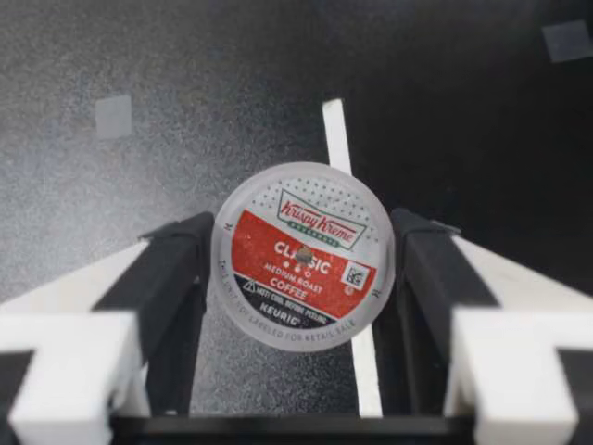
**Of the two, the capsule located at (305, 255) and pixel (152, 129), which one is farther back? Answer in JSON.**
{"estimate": "pixel (152, 129)"}

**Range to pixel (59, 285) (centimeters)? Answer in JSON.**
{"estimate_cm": 8.1}

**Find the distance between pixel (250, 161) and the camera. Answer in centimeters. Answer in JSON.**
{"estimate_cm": 27.0}

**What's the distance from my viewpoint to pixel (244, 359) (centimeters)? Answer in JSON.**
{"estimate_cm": 24.9}

